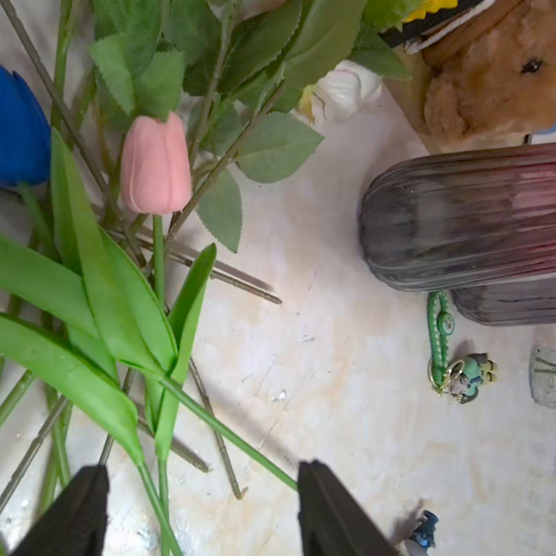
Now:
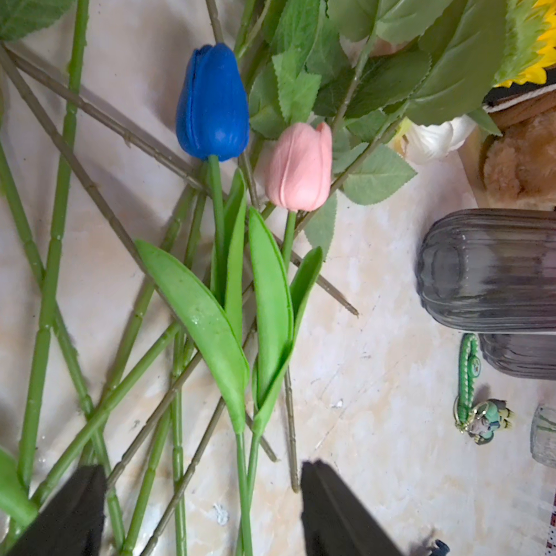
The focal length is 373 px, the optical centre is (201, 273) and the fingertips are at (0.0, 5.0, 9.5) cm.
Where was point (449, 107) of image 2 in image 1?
[324, 61]
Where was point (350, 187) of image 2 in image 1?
[251, 167]
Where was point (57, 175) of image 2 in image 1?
out of view
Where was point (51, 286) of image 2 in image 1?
out of view
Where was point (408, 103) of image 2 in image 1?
[284, 64]
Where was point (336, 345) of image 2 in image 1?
[268, 335]
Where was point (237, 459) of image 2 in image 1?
[144, 484]
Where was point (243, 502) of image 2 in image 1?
[162, 524]
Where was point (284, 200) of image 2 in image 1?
[137, 206]
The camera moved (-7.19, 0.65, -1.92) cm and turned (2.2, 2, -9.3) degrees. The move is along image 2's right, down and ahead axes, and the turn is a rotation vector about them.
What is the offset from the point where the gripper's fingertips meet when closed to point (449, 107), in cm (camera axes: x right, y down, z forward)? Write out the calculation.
Match in image 1: (324, 61)
Lens distortion: small
With the camera's turn undone = (324, 61) rotated by (-2.2, -2, 9.3) degrees = (338, 103)
Shift in x = 338 - 449 = -111 px
Pixels from centre = 338 - 201 = 137 px
Depth = (focal length · move right - pixels from centre · move ahead) / shift = (373 · (-7.19) - 137 · (-1.92)) / (-111) = (-2681.87 - (-263.04)) / (-111) = -2418.83 / (-111) = 21.8 cm
Right of the camera ≈ 14.5 cm
Down from the camera ≈ -9.1 cm
Offset = (right, down, depth) - fingertips = (14.5, -9.1, 21.8) - (0.0, 5.0, 9.5) = (14.5, -14.1, 12.3) cm
Would closing now pinch that exact spot? no
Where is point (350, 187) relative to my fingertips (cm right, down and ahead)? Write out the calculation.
Match in image 1: (251, 167)
Lens distortion: small
With the camera's turn undone = (251, 167) rotated by (-2.2, -2, 9.3) degrees = (252, 191)
Shift in x = 252 - 350 = -98 px
Pixels from centre = 252 - 201 = 51 px
Depth = (focal length · move right - pixels from centre · move ahead) / shift = (373 · (-7.19) - 51 · (-1.92)) / (-98) = (-2681.87 - (-97.92)) / (-98) = -2583.95 / (-98) = 26.4 cm
Right of the camera ≈ 10.5 cm
Down from the camera ≈ -5.7 cm
Offset = (right, down, depth) - fingertips = (10.5, -5.7, 26.4) - (0.0, 5.0, 9.5) = (10.5, -10.7, 16.9) cm
Would closing now pinch that exact spot? no
